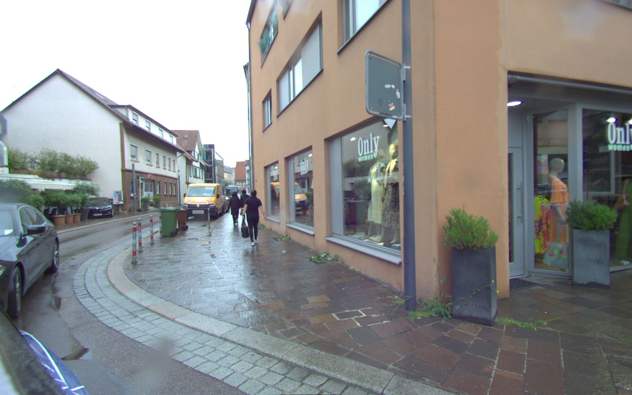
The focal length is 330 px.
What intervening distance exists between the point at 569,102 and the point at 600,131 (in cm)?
1849

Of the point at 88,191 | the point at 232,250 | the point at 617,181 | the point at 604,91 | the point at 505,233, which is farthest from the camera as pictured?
the point at 88,191

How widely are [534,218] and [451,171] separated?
2.43 meters

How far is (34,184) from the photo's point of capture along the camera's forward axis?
16545 mm

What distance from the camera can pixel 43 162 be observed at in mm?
20961

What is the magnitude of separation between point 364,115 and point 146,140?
30.8 meters

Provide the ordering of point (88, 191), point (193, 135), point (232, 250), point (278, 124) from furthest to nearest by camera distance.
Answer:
point (193, 135) > point (88, 191) > point (232, 250) > point (278, 124)

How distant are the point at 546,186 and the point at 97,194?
950 inches

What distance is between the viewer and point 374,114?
18.5 feet

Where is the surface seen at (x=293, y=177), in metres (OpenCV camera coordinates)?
(-0.58, -0.59, 10.70)

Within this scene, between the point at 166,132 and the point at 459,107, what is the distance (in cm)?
3881

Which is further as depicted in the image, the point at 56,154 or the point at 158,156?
the point at 158,156

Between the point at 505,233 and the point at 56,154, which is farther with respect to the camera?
the point at 56,154

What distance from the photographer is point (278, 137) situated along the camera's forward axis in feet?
39.4

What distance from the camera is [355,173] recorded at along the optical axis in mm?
7852

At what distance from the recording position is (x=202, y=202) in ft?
64.8

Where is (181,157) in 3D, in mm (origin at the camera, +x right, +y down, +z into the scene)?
(-18129, -5317, 46034)

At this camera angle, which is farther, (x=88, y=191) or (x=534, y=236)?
(x=88, y=191)

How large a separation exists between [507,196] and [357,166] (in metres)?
3.62

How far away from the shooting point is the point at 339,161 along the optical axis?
7.09 metres

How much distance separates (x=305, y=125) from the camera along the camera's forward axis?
29.5ft

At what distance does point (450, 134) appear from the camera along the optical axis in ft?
12.8

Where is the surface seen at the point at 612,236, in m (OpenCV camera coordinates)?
(4.04, 0.52, 4.40)
